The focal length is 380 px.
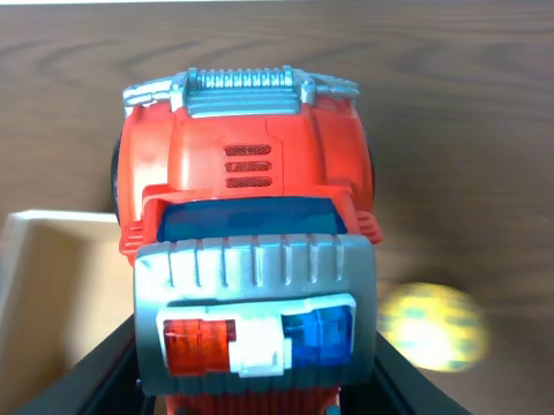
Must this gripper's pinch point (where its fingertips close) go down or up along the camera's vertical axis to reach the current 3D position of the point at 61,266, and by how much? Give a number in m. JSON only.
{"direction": "down", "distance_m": 0.022}

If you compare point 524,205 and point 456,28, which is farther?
point 456,28

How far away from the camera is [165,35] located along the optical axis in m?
0.454

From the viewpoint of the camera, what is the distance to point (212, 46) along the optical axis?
444mm

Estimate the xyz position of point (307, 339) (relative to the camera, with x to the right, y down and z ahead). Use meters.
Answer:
(0.005, 0.022, 0.063)

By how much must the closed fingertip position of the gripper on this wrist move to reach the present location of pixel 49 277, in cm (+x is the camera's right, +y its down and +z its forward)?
(-19.8, 2.9, 22.6)

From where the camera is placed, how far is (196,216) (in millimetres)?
73

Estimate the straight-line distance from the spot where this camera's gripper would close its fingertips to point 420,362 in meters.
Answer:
0.239

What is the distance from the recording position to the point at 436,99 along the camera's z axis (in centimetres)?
40.7

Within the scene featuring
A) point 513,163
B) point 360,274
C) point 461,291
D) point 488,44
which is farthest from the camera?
point 488,44

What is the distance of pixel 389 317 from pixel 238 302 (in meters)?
0.267

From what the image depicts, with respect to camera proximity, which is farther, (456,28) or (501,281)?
(456,28)

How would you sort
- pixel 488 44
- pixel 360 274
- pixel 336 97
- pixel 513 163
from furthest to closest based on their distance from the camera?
1. pixel 488 44
2. pixel 513 163
3. pixel 336 97
4. pixel 360 274

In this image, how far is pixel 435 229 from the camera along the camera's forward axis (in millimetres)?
367

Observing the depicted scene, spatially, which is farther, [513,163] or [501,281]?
[513,163]

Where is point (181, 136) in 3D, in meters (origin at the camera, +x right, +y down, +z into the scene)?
(-0.020, -0.015, 0.077)

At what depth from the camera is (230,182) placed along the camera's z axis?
75mm

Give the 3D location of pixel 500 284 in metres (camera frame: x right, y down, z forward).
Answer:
(0.197, 0.068, 0.350)

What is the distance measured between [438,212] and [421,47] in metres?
0.190

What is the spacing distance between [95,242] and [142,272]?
35.8 cm

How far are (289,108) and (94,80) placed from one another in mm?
448

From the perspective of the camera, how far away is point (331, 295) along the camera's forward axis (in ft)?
0.209

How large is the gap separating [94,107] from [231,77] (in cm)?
41.4

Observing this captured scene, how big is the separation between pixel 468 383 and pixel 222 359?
33.7cm

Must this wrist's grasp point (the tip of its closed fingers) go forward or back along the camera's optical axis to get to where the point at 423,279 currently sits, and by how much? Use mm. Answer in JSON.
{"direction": "forward", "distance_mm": 259}

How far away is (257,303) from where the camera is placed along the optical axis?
0.203 ft

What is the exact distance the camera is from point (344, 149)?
0.081 meters
